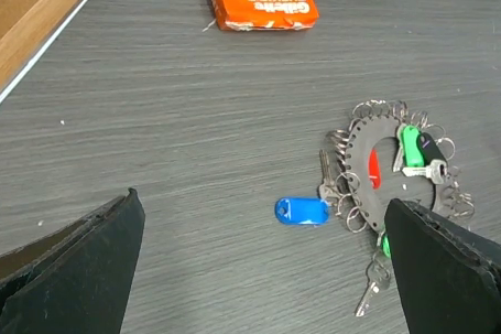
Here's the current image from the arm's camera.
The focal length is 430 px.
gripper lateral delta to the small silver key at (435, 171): right by 0.17 m
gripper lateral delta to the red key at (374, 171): right by 0.10 m
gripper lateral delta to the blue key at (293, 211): right by 0.02 m
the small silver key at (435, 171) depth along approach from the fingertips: 0.18 m
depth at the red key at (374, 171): 0.41 m
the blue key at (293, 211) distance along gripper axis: 0.11 m
